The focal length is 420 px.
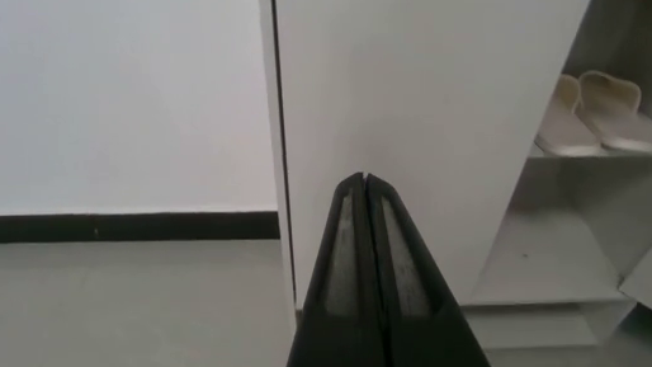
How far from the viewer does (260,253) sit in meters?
0.824

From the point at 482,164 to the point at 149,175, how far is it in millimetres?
585

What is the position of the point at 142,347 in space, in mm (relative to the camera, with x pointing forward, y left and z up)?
(692, 311, -277)

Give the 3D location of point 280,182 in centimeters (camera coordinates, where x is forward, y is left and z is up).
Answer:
(41.0, 4.4, 0.1)

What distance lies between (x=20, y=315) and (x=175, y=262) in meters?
0.276

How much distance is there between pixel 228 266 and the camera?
2.631 ft

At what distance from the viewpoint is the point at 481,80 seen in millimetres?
366

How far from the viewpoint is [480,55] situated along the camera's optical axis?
35.1 centimetres

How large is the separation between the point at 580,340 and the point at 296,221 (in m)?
0.575

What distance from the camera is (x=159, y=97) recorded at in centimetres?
66.6

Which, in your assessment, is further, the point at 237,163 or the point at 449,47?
the point at 237,163

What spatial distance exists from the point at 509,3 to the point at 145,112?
56.1 centimetres

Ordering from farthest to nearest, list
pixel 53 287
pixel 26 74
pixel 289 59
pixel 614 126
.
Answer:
pixel 53 287
pixel 26 74
pixel 614 126
pixel 289 59

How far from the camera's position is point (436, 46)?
34.4cm

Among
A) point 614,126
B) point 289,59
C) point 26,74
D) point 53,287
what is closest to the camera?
point 289,59

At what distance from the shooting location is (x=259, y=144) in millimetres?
723

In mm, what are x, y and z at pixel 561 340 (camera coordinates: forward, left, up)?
(691, -403, -269)

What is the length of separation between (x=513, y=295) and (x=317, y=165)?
398 mm

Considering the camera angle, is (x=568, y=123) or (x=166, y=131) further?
(x=166, y=131)

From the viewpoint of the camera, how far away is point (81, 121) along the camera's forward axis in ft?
2.262

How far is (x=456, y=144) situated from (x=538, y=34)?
115 mm

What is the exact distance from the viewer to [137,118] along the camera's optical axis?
68.9cm

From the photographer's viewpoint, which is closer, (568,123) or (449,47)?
(449,47)
